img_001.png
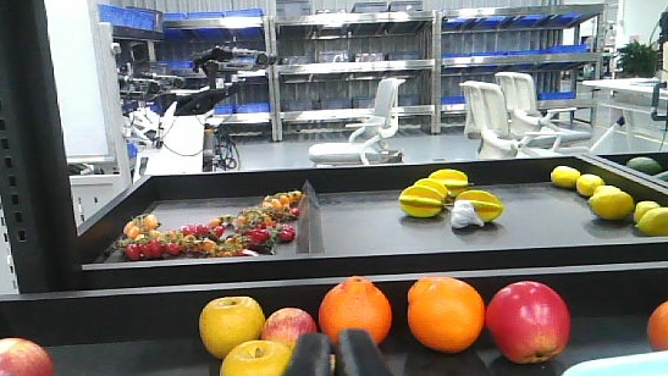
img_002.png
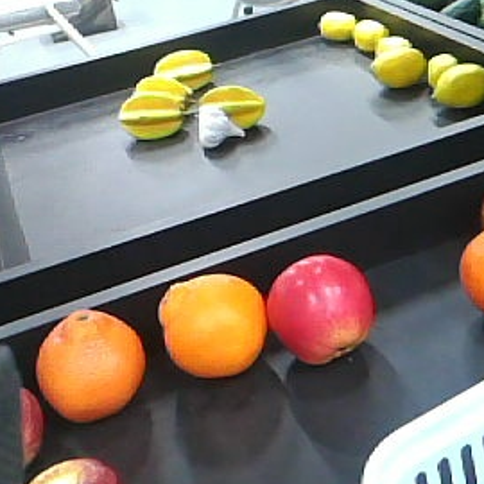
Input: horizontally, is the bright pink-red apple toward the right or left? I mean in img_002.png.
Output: right
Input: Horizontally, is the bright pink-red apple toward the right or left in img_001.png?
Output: right
